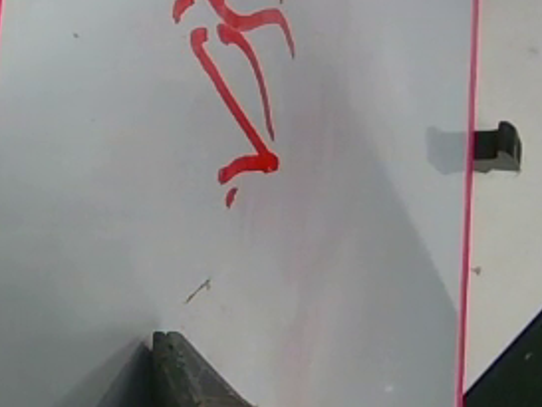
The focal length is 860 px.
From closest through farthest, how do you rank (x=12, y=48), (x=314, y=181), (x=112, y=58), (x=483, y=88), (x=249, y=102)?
(x=12, y=48) < (x=112, y=58) < (x=249, y=102) < (x=314, y=181) < (x=483, y=88)

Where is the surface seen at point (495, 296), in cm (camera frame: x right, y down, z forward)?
(9.7, 4.2, 41.3)

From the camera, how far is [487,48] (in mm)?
421

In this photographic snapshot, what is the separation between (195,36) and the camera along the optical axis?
0.584 ft

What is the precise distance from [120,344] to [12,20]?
5.8 centimetres

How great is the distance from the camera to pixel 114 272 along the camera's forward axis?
0.486 ft

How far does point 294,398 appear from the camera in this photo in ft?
0.714

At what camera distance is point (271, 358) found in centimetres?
20.6

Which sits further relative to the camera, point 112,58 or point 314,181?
point 314,181

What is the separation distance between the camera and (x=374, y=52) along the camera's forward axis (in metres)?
0.280

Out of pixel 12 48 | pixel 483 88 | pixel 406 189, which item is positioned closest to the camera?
pixel 12 48

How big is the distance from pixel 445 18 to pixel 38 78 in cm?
25.3

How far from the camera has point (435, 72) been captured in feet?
1.122

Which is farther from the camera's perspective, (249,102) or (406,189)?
(406,189)

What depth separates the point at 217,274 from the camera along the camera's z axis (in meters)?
0.184

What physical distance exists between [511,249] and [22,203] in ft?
1.068

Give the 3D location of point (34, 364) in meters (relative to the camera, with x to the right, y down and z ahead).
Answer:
(-0.036, 0.025, 0.127)

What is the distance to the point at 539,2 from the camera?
0.437 metres

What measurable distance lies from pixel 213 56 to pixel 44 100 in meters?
0.058

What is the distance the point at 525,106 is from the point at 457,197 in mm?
86

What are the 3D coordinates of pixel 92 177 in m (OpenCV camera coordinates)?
(-0.030, -0.004, 0.144)

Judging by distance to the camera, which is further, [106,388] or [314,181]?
[314,181]

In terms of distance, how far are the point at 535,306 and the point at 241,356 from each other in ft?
0.861
